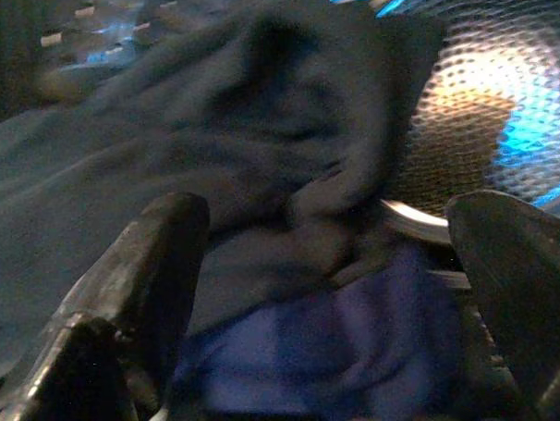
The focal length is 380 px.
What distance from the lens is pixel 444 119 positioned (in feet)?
1.448

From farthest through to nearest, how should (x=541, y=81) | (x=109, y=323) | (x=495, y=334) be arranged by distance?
(x=541, y=81), (x=495, y=334), (x=109, y=323)

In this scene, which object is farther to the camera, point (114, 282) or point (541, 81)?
point (541, 81)

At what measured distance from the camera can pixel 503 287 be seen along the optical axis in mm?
78

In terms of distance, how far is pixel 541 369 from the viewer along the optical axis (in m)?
0.067

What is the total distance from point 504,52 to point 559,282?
0.490m

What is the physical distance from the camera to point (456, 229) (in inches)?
3.69

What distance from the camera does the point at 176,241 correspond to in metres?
0.069

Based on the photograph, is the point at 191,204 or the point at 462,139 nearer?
the point at 191,204

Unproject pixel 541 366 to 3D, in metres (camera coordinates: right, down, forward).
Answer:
(0.047, 0.028, 0.067)

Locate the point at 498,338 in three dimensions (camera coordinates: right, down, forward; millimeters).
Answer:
(46, 27, 78)

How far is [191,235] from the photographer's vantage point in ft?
0.252

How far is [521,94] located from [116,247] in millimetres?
521

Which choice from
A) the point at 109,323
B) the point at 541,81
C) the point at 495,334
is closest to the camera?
the point at 109,323

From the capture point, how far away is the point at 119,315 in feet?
0.177

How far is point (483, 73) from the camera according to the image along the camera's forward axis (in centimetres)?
45.0

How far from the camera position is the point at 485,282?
83mm

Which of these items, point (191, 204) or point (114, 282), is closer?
point (114, 282)

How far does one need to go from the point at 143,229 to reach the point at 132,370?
0.024 meters

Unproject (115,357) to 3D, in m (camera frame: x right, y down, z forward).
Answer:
(-0.025, 0.022, 0.055)

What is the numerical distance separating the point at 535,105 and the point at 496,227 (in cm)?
46.5

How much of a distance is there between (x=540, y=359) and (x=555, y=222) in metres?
0.026
